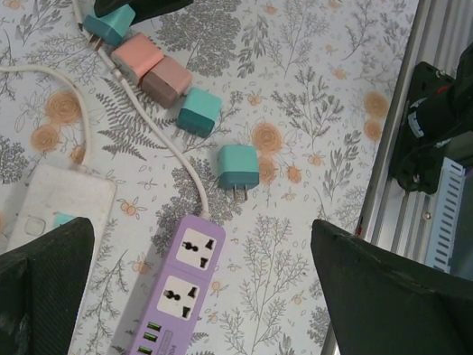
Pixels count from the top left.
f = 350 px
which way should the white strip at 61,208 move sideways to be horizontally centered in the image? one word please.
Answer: Right.
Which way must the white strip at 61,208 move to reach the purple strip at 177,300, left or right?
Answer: Right.
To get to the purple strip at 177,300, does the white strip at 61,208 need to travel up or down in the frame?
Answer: Down.
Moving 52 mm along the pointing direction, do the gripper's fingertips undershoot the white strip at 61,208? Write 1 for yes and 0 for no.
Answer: 1
